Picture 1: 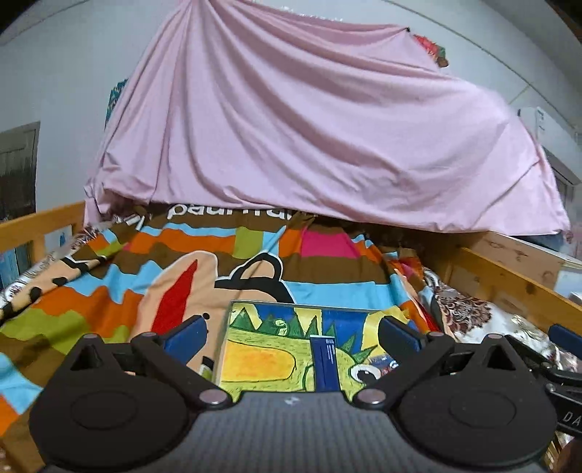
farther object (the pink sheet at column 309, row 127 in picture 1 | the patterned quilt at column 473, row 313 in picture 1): pink sheet
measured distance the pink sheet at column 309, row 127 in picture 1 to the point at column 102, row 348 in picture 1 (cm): 71.8
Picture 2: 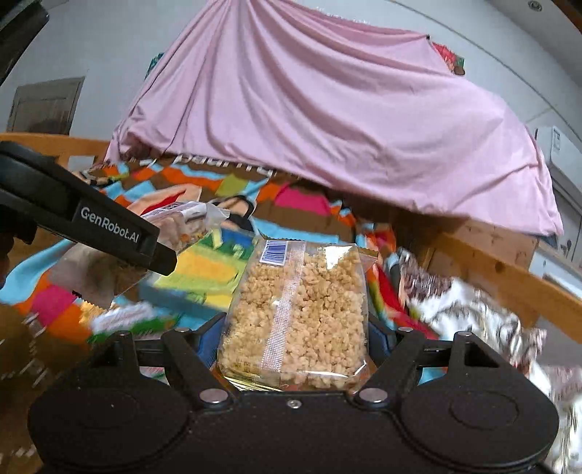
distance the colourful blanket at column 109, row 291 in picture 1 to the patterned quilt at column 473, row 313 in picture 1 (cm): 74.1
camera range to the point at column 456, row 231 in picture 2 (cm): 66.9
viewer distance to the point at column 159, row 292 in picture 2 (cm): 34.2
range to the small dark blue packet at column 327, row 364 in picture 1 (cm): 41.1
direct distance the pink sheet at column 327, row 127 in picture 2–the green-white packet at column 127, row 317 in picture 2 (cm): 70.6
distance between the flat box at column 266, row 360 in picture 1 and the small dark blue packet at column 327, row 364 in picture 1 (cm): 9.9
